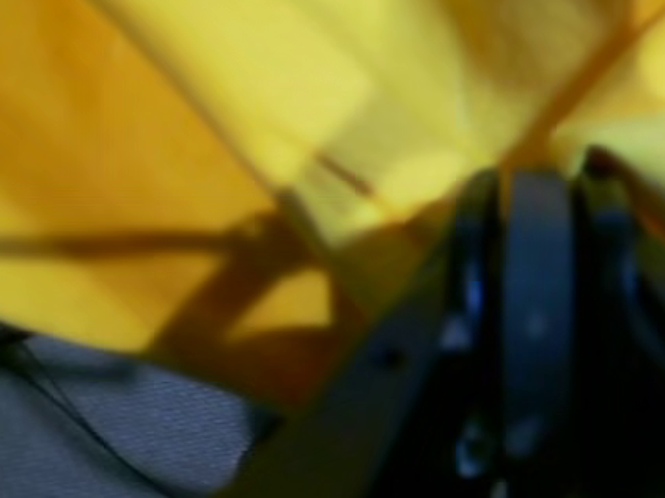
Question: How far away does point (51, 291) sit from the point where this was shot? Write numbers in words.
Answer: seventeen centimetres

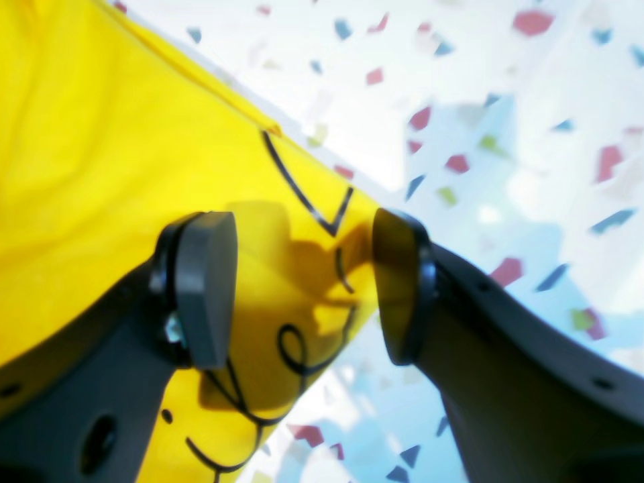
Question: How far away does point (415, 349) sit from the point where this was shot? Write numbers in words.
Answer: nine centimetres

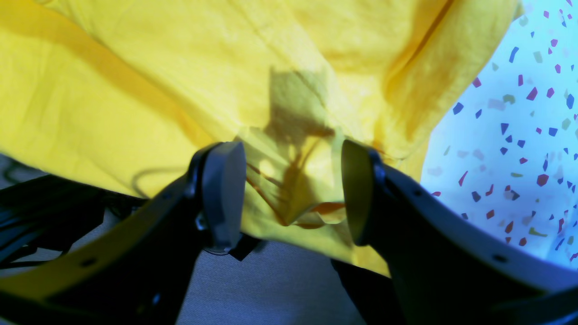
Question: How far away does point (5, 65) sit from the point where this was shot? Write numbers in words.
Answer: fifteen centimetres

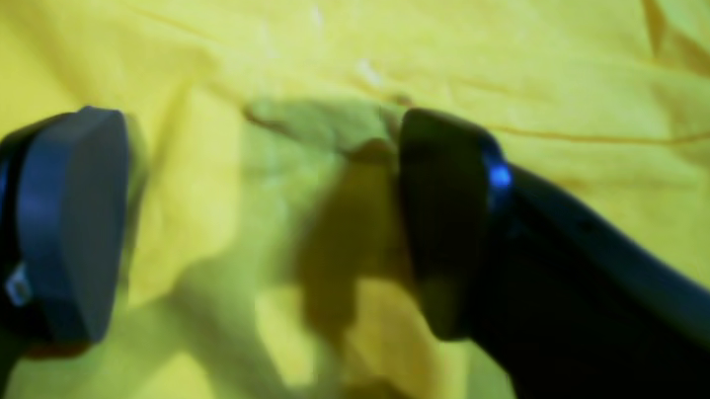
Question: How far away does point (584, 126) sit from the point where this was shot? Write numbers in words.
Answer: fourteen centimetres

